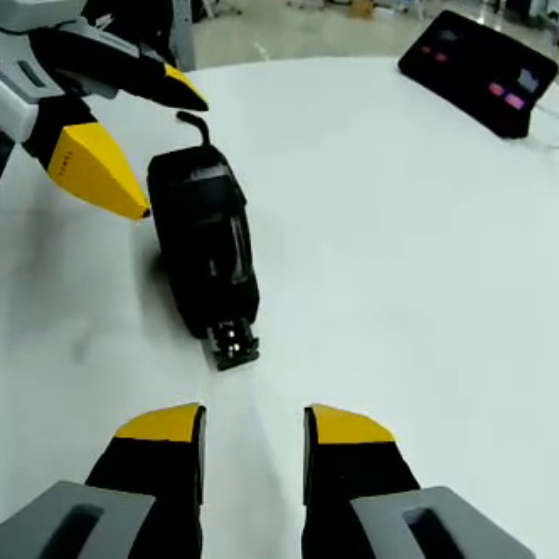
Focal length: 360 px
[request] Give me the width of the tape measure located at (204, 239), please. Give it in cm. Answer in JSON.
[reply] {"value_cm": 4.8}
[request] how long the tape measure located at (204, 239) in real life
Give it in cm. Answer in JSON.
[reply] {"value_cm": 12.1}
